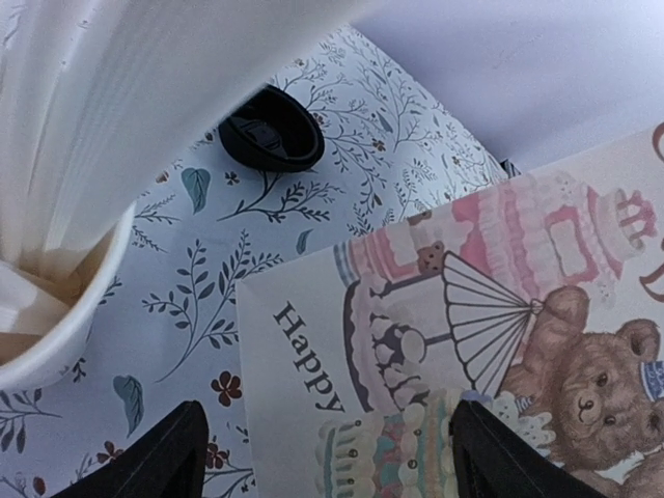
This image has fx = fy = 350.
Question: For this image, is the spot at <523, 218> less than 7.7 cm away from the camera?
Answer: No

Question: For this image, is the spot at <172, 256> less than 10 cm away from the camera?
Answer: No

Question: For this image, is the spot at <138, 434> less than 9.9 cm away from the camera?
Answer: No

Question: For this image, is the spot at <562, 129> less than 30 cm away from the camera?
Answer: No

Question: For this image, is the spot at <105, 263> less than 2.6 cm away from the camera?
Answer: No

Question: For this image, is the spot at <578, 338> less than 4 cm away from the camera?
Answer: No

